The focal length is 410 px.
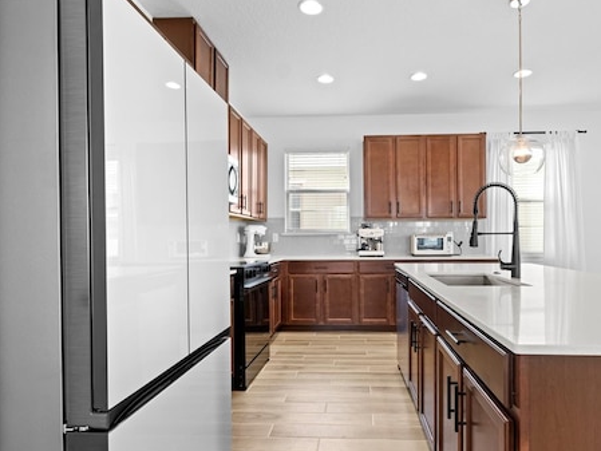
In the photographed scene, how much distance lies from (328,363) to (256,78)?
2.82 meters

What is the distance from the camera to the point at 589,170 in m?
4.96

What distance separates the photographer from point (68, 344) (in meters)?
1.02

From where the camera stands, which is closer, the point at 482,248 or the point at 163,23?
the point at 163,23

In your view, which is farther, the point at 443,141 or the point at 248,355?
the point at 443,141

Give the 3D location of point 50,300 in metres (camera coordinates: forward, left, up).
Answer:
(1.03, 0.58, -0.18)

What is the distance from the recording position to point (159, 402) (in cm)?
126

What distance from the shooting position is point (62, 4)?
104 cm

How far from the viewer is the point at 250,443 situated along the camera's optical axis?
223 cm

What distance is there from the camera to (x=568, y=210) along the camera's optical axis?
482 cm

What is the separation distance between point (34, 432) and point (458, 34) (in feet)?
11.4

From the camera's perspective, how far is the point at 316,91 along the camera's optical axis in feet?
14.9

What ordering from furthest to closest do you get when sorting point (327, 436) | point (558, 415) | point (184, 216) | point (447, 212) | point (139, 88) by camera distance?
1. point (447, 212)
2. point (327, 436)
3. point (184, 216)
4. point (139, 88)
5. point (558, 415)

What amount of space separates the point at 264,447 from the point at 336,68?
322cm

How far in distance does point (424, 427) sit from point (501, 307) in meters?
1.14

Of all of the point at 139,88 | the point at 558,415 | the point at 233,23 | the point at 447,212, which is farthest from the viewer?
the point at 447,212

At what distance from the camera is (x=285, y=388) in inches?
118

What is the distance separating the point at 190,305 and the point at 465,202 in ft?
13.7

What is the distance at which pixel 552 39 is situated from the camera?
3.19 m

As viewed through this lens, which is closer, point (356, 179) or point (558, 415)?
point (558, 415)

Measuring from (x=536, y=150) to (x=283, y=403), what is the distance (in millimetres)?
2737

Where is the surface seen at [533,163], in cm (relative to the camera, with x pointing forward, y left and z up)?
(488, -291, 77)

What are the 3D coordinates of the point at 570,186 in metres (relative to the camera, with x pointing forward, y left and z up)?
(4.84, -3.38, 0.48)
